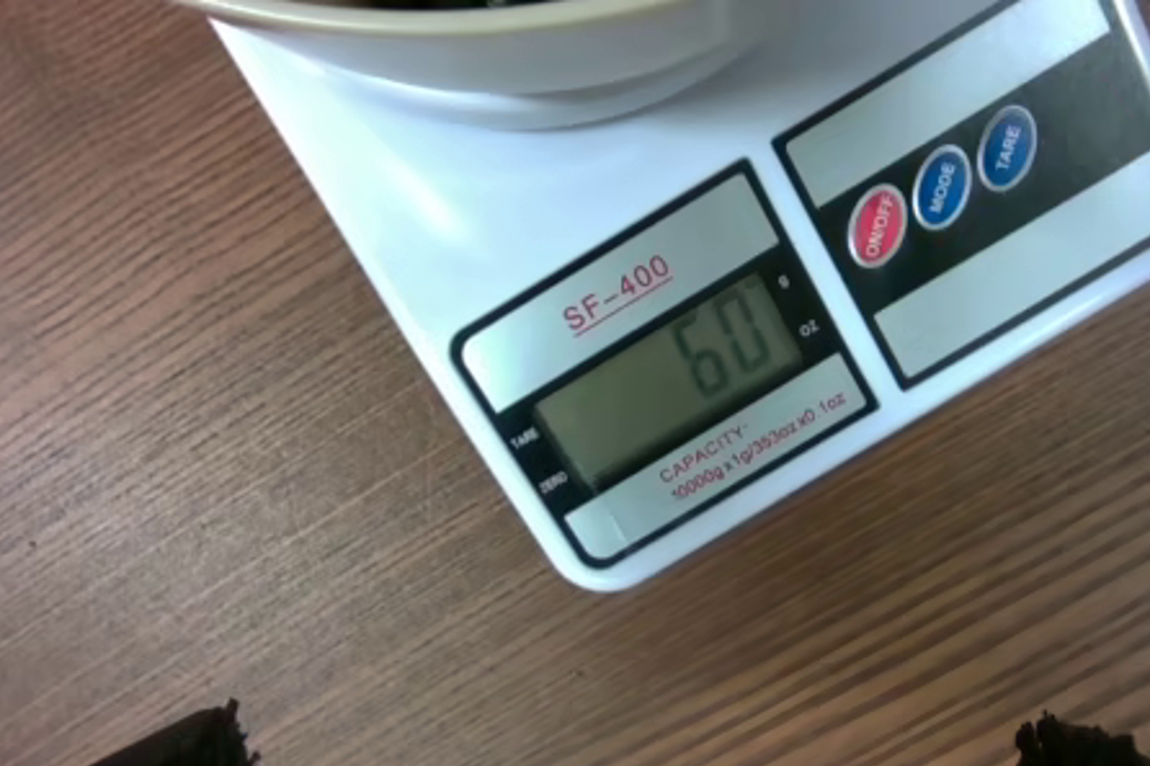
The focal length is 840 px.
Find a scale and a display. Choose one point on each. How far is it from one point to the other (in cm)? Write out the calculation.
Scale: pixel (702, 282), depth ≈ 16.1 cm
Display: pixel (710, 359), depth ≈ 16.4 cm
Offset across the image ≈ 1.5 cm
Depth offset = 16.4 − 16.1 = 0.3 cm
Total distance = √(offset across the image² + depth offset²) = √(1.5² + 0.3²) = 1.5 cm
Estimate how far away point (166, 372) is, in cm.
18.3
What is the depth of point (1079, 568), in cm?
18.7
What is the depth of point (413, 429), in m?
0.184
